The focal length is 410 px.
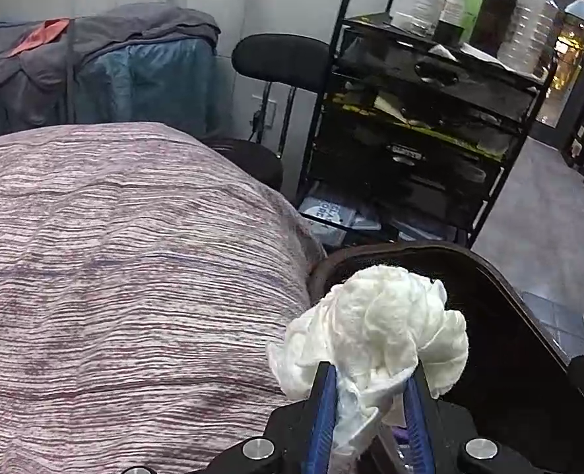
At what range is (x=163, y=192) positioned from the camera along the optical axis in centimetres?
29.7

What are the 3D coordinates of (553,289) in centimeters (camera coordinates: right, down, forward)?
(118.7, 23.0, 156.7)

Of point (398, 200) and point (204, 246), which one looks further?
point (398, 200)

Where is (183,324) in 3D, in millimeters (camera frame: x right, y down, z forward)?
(-61, 46, 216)

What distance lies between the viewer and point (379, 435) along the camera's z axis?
0.228 metres

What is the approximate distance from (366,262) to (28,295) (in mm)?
288

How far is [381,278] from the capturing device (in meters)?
0.114

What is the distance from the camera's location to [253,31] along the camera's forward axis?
1118 millimetres

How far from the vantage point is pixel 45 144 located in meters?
0.350

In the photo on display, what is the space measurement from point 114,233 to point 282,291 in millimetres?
123

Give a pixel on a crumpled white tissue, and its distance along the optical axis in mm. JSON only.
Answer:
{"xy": [378, 337], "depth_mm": 105}

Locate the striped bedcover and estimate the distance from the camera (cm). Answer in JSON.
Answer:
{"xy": [61, 304], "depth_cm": 23.1}

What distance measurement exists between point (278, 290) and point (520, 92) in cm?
51.0

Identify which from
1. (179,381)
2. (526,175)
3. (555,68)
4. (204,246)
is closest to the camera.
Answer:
(179,381)

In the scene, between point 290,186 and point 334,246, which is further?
point 290,186

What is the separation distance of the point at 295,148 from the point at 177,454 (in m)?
1.006

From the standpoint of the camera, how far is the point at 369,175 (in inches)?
27.92

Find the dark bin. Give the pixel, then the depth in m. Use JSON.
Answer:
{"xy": [510, 350], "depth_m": 0.350}

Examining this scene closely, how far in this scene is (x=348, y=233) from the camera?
2.342 feet

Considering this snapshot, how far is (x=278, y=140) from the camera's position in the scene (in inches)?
44.28
